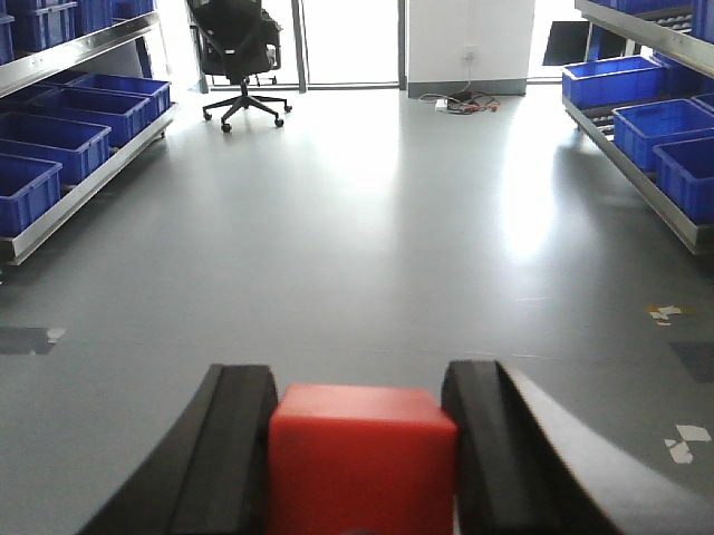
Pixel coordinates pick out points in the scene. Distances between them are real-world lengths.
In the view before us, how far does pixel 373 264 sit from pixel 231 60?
207.0 cm

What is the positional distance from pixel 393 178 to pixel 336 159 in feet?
1.461

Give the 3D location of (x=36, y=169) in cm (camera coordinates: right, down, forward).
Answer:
(-124.9, -30.5, 215.9)

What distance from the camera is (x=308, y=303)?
1.911 m

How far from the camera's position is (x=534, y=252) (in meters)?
2.158

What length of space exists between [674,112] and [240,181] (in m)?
2.101

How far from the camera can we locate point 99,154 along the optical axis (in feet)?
8.213

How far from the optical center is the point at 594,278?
1983 millimetres

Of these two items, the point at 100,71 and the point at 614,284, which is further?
the point at 100,71

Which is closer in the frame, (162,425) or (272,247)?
(162,425)

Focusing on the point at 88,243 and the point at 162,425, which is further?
the point at 88,243

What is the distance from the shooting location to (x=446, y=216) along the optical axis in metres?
2.474

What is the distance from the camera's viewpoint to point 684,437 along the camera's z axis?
1.349 meters

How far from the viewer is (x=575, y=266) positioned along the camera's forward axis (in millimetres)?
2056

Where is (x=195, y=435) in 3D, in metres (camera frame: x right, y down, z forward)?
(-0.027, 0.031, 0.092)

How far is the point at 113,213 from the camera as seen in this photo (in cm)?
263.9

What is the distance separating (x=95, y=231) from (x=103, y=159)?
1.098ft

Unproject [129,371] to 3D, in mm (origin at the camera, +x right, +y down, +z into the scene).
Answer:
(-674, 366, 1642)

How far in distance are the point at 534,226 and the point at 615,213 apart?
38.1 cm

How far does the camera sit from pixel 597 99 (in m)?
3.112

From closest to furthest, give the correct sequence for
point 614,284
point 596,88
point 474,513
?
point 474,513 → point 614,284 → point 596,88

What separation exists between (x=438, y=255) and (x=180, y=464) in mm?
2115

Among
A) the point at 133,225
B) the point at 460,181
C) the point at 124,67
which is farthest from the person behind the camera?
the point at 124,67
